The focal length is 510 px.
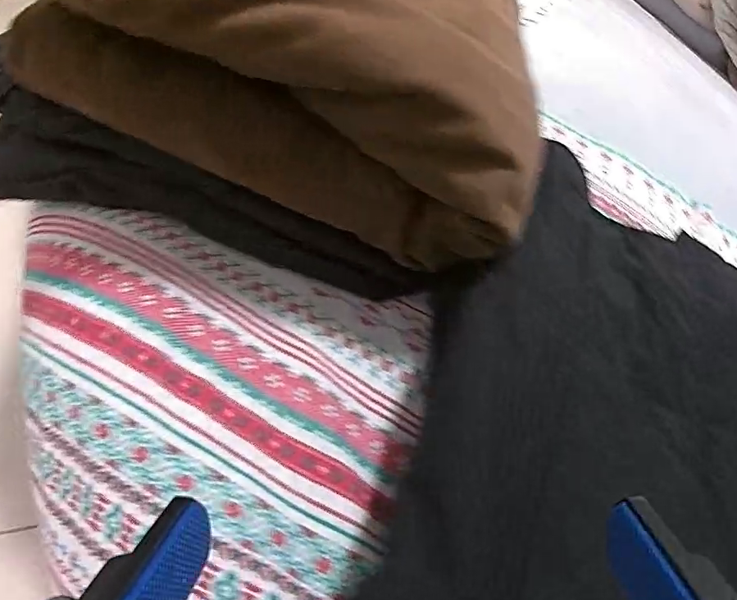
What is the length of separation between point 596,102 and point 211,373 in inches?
23.00

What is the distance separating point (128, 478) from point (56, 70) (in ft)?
0.608

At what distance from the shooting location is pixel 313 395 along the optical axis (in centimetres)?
22.4

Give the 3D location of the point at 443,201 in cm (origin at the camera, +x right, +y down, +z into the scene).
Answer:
(3.2, -4.3, 21.2)

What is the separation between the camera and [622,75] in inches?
27.41

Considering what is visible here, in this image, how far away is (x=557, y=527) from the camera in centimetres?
17.1

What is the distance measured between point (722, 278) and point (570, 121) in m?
0.263

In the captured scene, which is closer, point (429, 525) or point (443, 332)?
point (429, 525)

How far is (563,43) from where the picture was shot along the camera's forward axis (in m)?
0.686

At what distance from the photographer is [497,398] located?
19.7 cm

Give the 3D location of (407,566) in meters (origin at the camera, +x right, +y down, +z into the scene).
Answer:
(0.012, 0.090, 0.153)

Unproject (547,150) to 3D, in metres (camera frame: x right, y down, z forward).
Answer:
(0.120, -0.106, 0.322)

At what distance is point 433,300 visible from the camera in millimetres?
272

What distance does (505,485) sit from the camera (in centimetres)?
17.6

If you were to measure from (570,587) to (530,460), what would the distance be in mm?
54

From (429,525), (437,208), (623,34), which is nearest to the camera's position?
(429,525)

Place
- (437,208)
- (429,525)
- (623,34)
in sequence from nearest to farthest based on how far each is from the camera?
(429,525), (437,208), (623,34)

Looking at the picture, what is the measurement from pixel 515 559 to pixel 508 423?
0.055m

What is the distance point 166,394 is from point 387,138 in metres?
0.137

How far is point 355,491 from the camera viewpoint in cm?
20.4

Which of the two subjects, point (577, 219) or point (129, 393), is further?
point (577, 219)

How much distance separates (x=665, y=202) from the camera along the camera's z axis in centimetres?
46.1
